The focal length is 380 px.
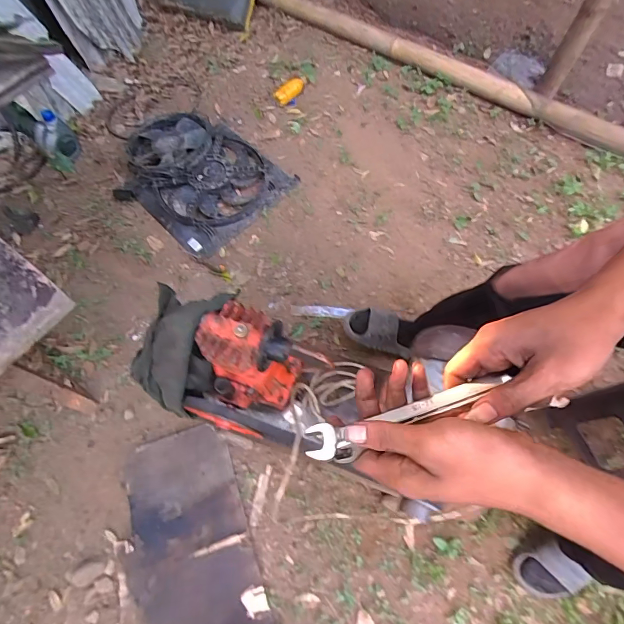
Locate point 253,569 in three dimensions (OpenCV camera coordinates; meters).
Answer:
(-0.133, 0.582, 0.865)

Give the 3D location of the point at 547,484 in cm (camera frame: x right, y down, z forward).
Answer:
(13.7, 10.1, 22.3)

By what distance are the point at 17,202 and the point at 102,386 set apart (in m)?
0.717

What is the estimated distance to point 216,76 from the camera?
155.7 cm

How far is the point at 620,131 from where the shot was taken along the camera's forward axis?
127.0cm

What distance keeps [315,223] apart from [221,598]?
1045 mm

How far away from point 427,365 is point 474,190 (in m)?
0.947

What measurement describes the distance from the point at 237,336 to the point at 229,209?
82.7 cm

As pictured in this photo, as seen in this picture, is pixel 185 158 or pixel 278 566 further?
pixel 185 158

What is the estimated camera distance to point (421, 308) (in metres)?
1.128

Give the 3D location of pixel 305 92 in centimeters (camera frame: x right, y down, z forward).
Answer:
(-2.6, -86.3, 150.7)

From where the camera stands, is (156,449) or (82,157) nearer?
(156,449)

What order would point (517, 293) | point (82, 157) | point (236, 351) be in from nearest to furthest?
1. point (236, 351)
2. point (517, 293)
3. point (82, 157)

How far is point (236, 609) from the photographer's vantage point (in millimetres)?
834

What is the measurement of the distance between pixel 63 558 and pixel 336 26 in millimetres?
1990

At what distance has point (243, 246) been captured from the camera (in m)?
1.237

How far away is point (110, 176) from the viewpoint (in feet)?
4.332

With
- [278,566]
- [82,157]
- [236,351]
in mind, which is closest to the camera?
[236,351]

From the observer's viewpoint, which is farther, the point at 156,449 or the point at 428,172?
the point at 428,172

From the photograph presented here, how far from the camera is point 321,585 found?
84.8 cm

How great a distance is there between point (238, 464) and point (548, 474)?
0.853 m

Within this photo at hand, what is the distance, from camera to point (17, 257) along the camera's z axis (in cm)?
73.5

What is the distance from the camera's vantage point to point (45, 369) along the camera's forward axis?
1.023m
